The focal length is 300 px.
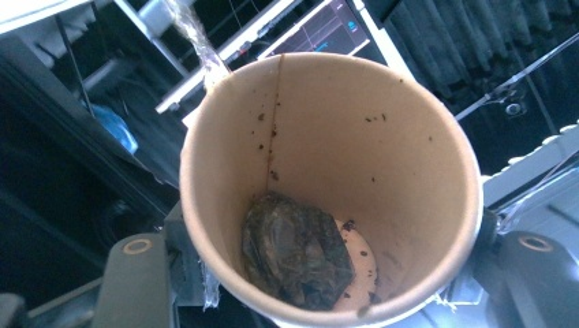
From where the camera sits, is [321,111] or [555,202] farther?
[555,202]

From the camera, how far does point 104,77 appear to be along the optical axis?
5.184ft

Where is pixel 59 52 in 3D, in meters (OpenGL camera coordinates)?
(-1.257, 0.609, -1.612)

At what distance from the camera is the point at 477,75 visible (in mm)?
2360

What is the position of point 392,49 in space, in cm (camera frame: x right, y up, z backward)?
(74.4, 81.8, -212.4)

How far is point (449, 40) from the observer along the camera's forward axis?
225.1cm

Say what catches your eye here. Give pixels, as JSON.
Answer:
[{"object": "paper cup", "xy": [328, 178]}, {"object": "wet tea bag", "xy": [297, 252]}]

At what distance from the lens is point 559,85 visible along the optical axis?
2348mm

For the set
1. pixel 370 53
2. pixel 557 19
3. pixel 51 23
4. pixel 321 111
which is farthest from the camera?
pixel 557 19

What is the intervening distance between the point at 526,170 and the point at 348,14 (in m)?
1.939

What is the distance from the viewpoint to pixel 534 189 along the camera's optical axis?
7.819ft

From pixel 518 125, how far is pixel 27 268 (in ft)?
10.606

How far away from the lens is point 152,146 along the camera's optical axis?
2.164 m

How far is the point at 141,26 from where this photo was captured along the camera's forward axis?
167.6cm

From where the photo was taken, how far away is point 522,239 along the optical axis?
0.064 metres

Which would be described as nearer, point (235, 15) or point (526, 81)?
point (235, 15)

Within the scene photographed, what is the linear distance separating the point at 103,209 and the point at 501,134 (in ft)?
9.646

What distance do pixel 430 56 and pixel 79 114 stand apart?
7.661ft
